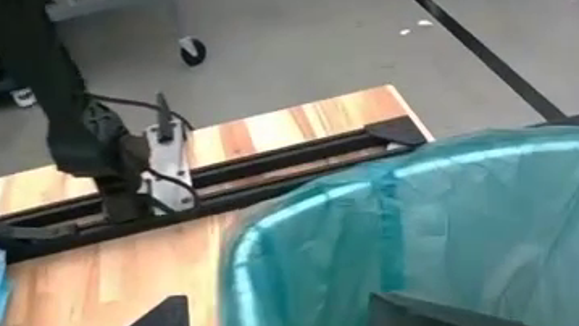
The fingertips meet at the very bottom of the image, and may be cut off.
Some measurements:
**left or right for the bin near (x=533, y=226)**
right

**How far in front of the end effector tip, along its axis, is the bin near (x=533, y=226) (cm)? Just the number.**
12.5

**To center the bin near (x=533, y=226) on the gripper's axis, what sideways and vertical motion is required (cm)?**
right 12.8, down 2.8

